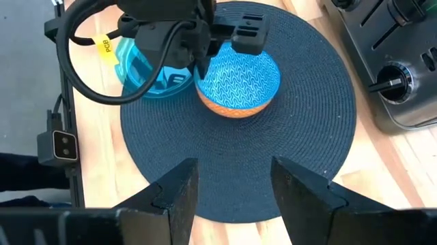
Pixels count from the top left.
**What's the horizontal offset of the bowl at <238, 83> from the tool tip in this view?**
2 cm to the right to line up with the bowl at <238, 83>.

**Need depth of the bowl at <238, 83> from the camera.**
Somewhere near 31 cm.

